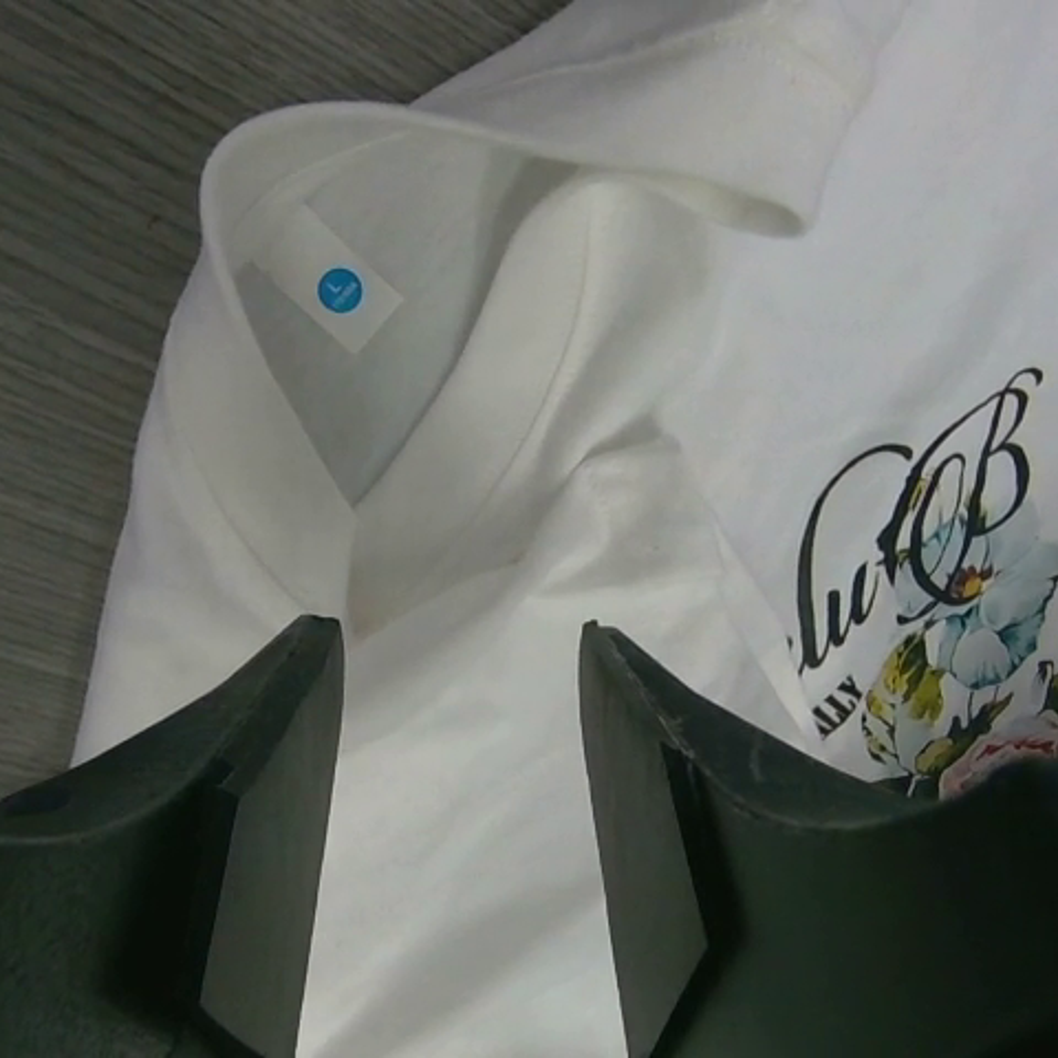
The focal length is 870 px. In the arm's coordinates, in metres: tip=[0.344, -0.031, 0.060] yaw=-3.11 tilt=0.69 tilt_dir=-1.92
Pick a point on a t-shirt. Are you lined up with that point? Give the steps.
T-shirt: at (929, 417)
Spot straight below the gripper: (405, 573)
Gap right in the picture ≈ 0.136 m
Gap up in the picture ≈ 0.030 m
Picture right, in the arm's axes = (cos(yaw), sin(yaw)) = (cos(-3.11), sin(-3.11)) = (-1.000, -0.032)
Picture up, in the arm's axes = (-sin(yaw), cos(yaw)) = (0.032, -1.000)
Move = gap right * picture right + gap up * picture up = 0.136 * (-1.000, -0.032) + 0.030 * (0.032, -1.000) = (-0.135, -0.034) m
New position = tip + move = (0.344, -0.031) + (-0.135, -0.034) = (0.209, -0.065) m
Length of the move = sqrt((-0.135)^2 + (-0.034)^2) = 0.139 m
Lined up (within 0.02 m)? 0.139 >= 0.02, so no
